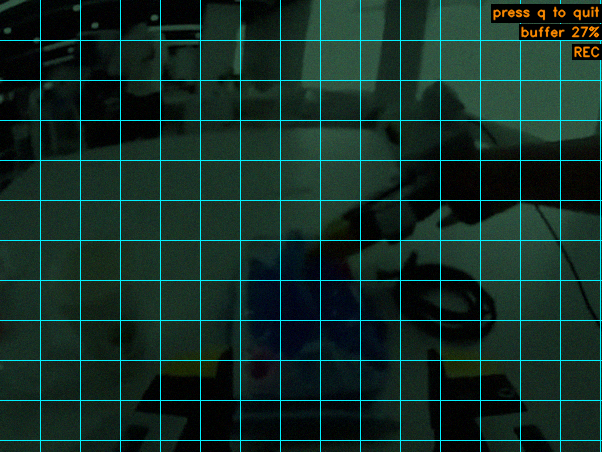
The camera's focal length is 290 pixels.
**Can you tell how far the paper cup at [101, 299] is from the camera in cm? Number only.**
13

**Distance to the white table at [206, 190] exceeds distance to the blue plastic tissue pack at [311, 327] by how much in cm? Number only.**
32

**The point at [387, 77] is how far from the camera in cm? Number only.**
276

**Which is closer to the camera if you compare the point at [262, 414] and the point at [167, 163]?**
point at [262, 414]

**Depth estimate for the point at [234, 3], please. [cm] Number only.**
433

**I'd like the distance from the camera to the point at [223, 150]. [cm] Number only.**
72

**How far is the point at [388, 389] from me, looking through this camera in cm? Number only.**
17

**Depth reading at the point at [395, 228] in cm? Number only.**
23

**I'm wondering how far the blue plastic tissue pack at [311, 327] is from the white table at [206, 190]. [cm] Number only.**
38

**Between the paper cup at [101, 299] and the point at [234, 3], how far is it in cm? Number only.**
620

